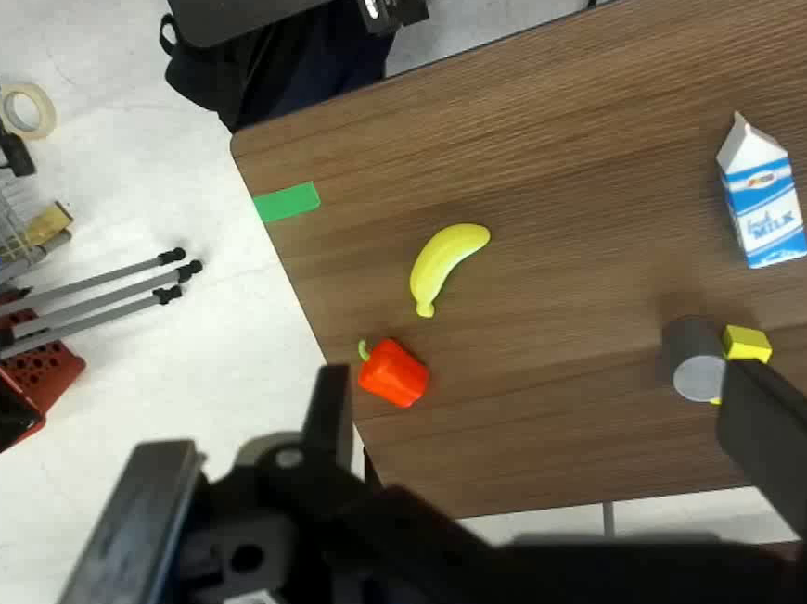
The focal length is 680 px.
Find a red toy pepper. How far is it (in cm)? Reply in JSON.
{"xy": [394, 377], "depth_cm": 61.0}
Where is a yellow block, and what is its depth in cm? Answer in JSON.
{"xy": [745, 343], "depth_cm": 54.1}
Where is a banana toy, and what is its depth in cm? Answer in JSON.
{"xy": [460, 238], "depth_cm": 56.2}
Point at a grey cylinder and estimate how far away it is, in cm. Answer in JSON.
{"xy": [696, 357], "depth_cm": 52.0}
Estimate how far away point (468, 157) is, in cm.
54.4
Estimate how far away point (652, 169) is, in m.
0.520
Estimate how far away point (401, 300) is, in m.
0.620
